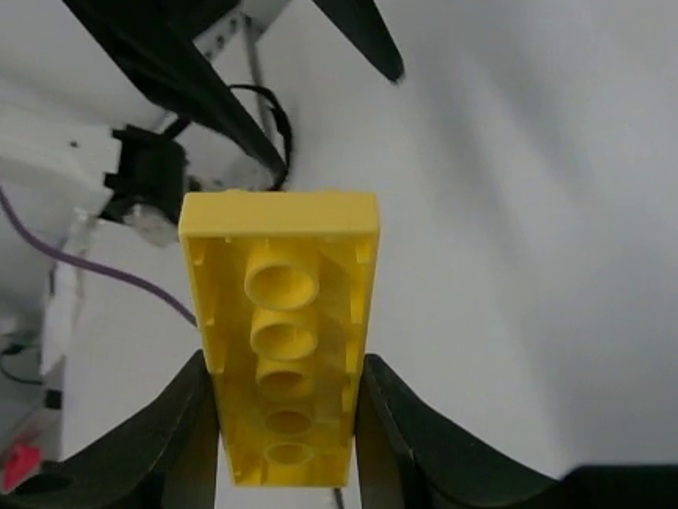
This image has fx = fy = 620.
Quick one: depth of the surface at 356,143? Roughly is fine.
Around 0.56 m

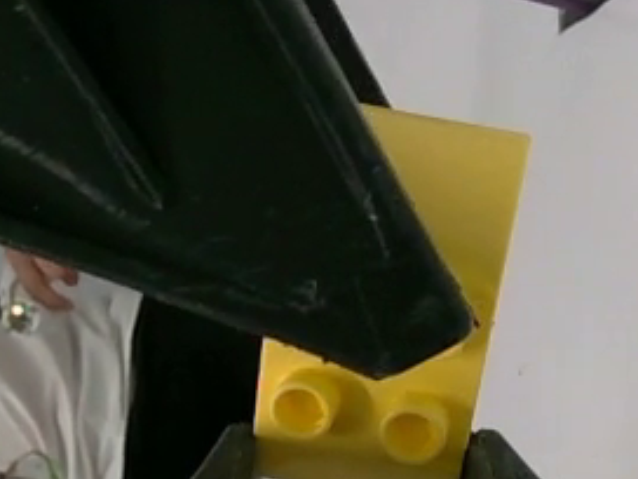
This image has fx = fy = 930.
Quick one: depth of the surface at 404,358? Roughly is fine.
Around 0.10 m

